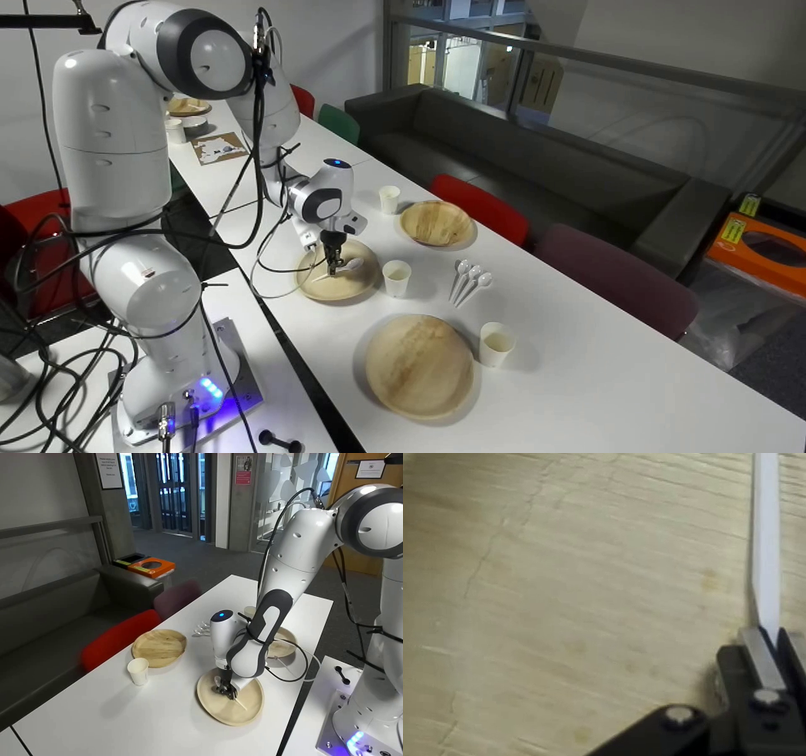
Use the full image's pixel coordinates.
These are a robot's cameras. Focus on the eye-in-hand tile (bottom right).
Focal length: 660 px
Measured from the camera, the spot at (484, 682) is 18.7 cm away.
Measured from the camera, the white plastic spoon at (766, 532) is 16.4 cm away.
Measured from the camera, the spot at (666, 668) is 18.1 cm away.
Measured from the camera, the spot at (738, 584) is 17.3 cm away.
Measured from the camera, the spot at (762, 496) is 16.3 cm away.
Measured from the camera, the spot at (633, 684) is 18.4 cm away.
